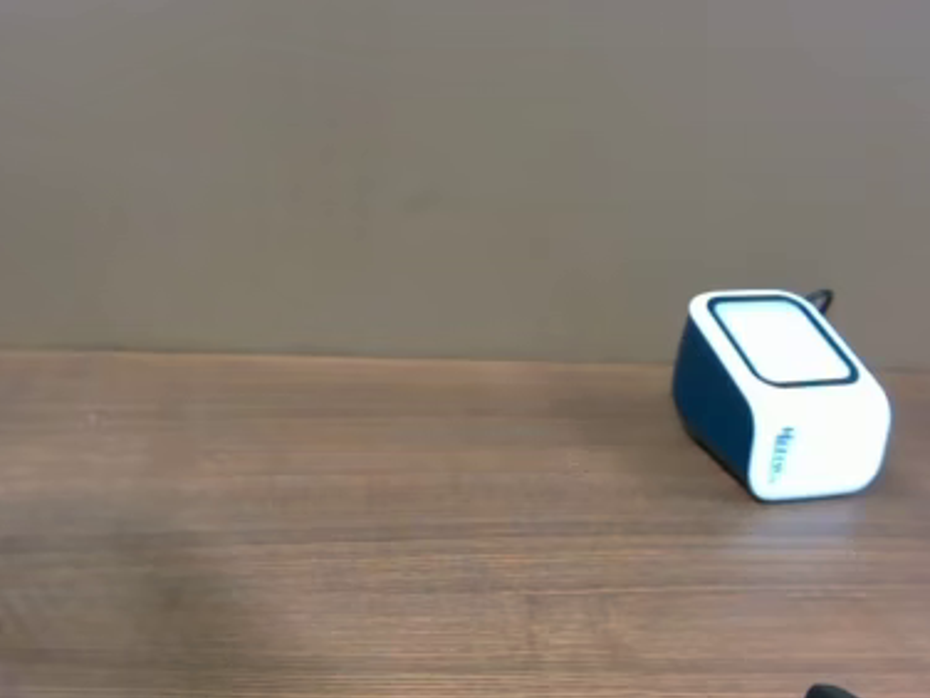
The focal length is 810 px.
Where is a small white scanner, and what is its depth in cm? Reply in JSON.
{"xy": [782, 407], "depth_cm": 44.5}
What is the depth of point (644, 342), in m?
0.64
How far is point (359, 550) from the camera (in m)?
0.41
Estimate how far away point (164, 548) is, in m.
0.41
